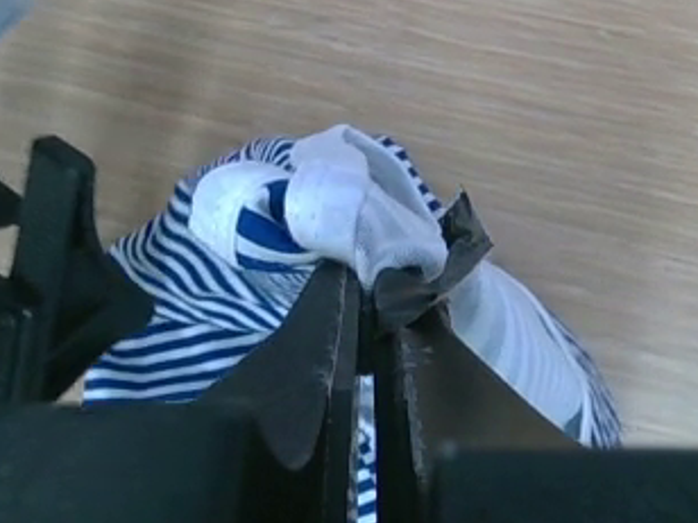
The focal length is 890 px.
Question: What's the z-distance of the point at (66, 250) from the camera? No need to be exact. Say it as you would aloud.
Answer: three hundred three millimetres

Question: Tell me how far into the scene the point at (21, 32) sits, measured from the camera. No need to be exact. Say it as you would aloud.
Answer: four hundred sixty-nine millimetres

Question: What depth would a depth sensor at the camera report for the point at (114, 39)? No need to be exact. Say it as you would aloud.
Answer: four hundred sixty-two millimetres

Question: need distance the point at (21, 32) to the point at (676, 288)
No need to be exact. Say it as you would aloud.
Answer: three hundred sixty millimetres

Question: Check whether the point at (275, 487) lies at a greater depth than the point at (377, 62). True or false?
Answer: false

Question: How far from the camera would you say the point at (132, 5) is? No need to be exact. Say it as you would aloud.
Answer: four hundred sixty-one millimetres

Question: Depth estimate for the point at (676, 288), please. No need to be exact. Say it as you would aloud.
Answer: four hundred twenty millimetres

